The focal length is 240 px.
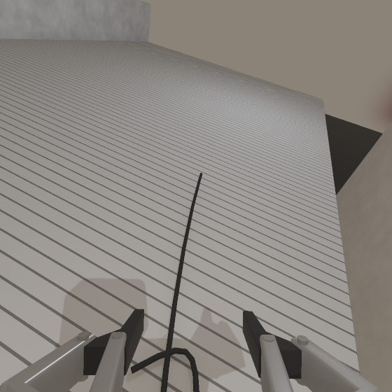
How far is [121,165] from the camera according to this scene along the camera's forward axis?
357 mm

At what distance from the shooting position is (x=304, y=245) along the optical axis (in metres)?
0.310

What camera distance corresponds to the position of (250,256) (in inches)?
10.81

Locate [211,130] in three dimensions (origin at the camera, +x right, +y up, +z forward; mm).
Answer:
(37, 154, 549)

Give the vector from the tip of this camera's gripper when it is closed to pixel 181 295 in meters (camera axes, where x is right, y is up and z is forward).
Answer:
(-0.012, -0.021, 0.084)

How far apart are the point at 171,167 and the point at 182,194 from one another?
0.223 ft

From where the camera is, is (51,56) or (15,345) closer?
(15,345)

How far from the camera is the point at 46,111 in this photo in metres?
0.438

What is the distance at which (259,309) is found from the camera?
8.85 inches

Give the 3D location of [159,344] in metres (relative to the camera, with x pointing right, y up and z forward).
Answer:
(-0.029, -0.116, 0.183)

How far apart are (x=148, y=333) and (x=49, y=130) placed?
363mm

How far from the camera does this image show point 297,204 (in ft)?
1.258

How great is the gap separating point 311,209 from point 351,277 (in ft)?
2.346

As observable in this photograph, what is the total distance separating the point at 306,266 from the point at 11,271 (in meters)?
0.301

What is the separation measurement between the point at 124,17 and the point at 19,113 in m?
1.061

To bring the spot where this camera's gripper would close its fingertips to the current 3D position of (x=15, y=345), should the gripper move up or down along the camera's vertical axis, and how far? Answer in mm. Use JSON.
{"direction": "down", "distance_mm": 33}

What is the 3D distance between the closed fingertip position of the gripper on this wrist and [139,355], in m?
0.074

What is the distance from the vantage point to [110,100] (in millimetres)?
551

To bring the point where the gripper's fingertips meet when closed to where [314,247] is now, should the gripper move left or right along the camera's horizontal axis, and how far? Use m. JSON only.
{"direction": "right", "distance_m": 0.159}

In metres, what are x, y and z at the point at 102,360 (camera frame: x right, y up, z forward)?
(-0.035, -0.062, 0.088)

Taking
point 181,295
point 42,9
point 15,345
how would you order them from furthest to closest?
point 42,9, point 181,295, point 15,345

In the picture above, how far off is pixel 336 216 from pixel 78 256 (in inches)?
14.72

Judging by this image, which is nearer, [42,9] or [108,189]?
[108,189]

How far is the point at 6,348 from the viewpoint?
161 millimetres

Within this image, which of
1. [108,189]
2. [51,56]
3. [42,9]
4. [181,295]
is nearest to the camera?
[181,295]

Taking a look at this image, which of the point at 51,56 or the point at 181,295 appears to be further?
the point at 51,56

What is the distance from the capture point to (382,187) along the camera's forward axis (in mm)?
961
